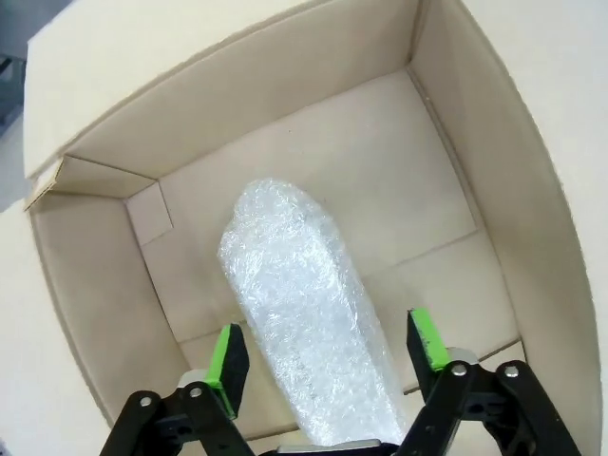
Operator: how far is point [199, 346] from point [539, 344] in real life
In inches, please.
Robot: 9.6 inches.
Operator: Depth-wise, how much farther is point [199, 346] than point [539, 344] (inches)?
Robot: 2.7 inches.
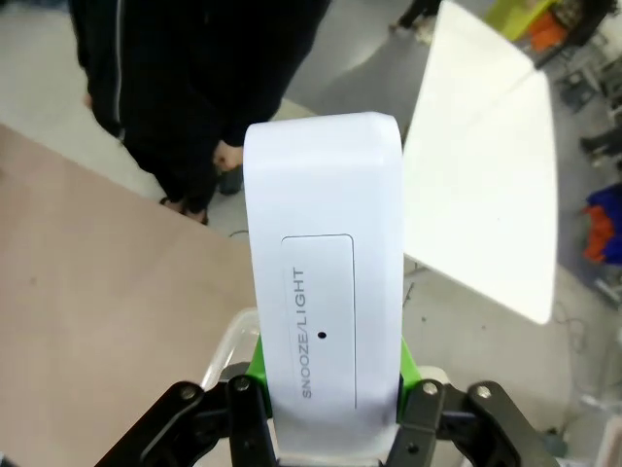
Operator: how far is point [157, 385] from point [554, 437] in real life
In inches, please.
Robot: 99.0 inches.
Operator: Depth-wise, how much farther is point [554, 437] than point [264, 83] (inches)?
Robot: 46.8 inches.
